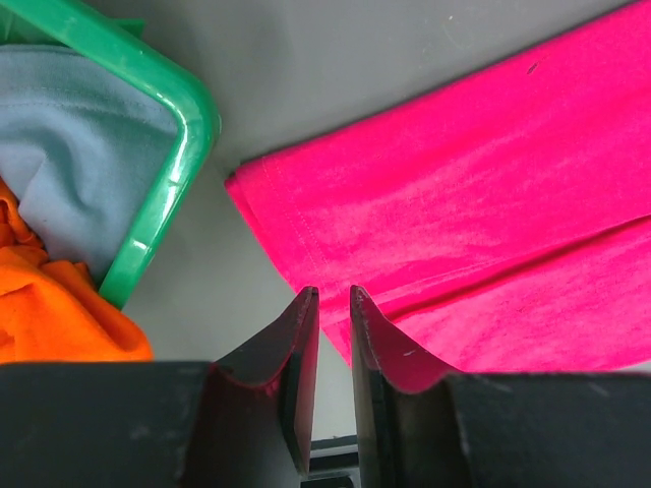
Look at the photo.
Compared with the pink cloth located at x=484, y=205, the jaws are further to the left in the image.
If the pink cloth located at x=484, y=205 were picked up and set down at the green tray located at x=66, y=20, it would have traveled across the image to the left.
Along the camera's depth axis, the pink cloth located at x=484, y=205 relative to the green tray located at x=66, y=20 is farther.
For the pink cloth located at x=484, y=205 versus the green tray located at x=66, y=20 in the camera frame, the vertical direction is down.
